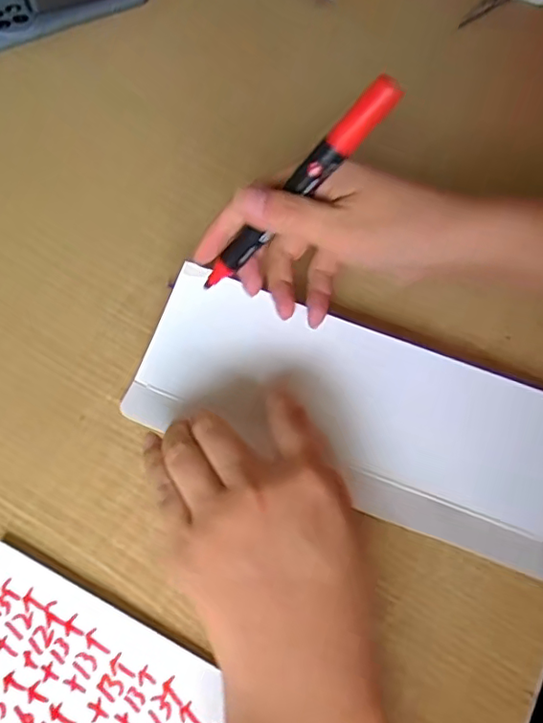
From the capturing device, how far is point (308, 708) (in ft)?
0.790

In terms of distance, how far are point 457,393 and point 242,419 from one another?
14.5cm

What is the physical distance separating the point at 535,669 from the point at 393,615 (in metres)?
0.084

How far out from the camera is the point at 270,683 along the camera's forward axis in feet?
0.806

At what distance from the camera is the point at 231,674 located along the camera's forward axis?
0.829 feet

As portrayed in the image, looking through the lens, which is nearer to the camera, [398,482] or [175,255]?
[398,482]

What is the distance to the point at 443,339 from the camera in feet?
1.362

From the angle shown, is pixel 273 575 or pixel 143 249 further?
pixel 143 249

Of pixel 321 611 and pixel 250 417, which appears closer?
pixel 321 611

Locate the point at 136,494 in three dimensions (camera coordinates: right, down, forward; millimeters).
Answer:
(-83, 82, 352)

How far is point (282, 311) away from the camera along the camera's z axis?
362 millimetres

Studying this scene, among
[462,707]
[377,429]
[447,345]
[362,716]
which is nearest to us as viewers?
[362,716]

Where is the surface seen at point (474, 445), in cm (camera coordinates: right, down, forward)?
(13.4, 5.5, 37.4)

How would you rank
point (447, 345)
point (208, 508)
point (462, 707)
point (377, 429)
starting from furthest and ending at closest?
point (447, 345) → point (377, 429) → point (462, 707) → point (208, 508)

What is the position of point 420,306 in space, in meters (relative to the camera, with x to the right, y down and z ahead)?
(0.110, -0.040, 0.412)

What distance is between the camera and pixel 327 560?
266 millimetres

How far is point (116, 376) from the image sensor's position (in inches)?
15.09

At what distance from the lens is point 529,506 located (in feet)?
1.190

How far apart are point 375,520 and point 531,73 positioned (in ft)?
3.192

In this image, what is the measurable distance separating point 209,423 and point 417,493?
145 millimetres

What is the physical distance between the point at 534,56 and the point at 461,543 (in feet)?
3.041

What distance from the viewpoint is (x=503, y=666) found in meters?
0.326

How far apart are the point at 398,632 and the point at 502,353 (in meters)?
0.205
